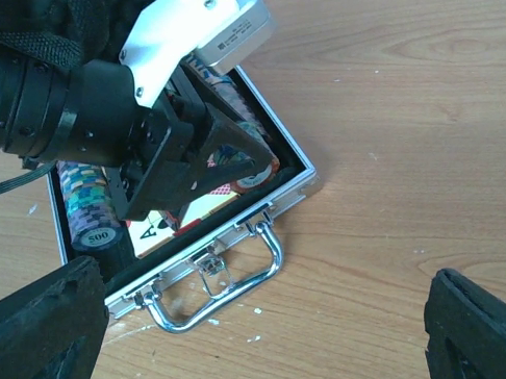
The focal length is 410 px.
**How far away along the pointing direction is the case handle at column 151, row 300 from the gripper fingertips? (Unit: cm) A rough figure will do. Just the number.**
13

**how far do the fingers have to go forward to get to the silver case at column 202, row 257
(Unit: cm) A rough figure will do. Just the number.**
15

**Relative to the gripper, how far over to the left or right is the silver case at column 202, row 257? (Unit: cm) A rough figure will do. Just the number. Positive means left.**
5

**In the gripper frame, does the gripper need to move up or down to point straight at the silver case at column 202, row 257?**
down

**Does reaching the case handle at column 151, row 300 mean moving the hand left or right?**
left

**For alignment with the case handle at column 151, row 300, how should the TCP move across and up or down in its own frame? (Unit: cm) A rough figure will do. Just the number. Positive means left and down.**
(8, 16)

